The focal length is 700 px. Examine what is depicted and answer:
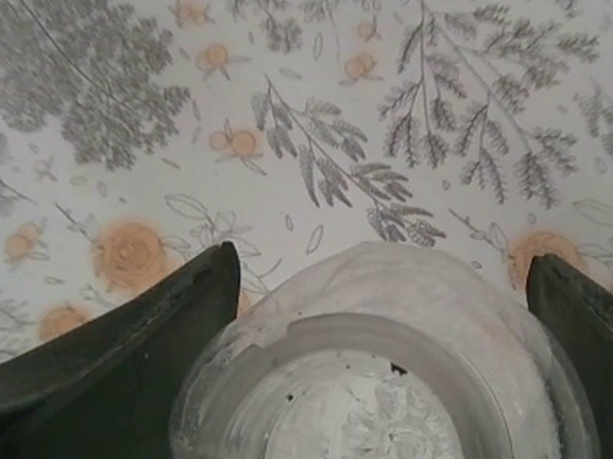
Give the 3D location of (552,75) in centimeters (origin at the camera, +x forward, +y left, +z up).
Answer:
(29.0, -10.7, 6.7)

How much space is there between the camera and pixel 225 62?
325 millimetres

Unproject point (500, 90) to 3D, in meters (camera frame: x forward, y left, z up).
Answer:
(0.293, -0.085, 0.060)

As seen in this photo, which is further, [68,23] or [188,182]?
[68,23]

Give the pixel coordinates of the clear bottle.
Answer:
(380, 454)

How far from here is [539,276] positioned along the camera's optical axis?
139 mm

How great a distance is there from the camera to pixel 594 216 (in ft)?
0.887

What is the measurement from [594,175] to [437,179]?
65 millimetres

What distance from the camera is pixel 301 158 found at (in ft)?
0.997

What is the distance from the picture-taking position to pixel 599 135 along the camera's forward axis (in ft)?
0.913

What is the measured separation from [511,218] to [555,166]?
0.096ft

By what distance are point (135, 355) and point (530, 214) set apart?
21.5 centimetres

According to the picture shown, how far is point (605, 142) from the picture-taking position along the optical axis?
277mm

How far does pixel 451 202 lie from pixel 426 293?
181 millimetres

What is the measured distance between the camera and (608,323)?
0.098 meters

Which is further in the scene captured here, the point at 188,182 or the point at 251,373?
the point at 188,182

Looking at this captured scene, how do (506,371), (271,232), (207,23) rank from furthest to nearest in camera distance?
(207,23) → (271,232) → (506,371)

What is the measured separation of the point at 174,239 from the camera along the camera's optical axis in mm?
306
